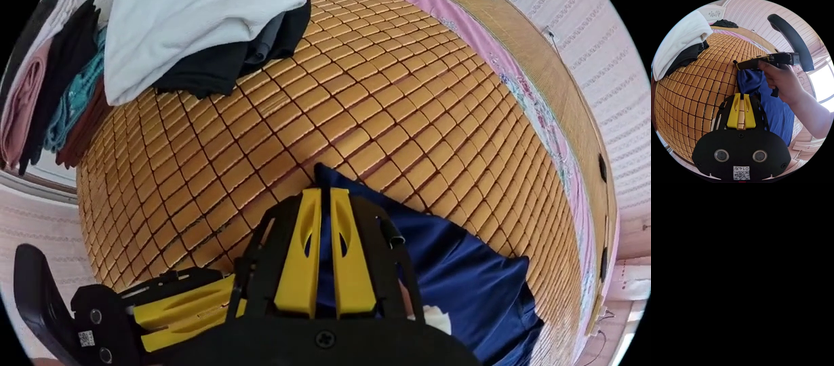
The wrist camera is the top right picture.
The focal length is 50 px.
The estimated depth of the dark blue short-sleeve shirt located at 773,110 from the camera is 232 mm.
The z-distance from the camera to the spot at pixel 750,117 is 70 mm.
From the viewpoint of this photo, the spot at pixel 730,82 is 181 mm away.
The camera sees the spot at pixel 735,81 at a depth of 191 mm.
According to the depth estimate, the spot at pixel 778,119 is 236 mm from the camera.
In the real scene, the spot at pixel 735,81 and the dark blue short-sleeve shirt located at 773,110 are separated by 221 mm, point to point.
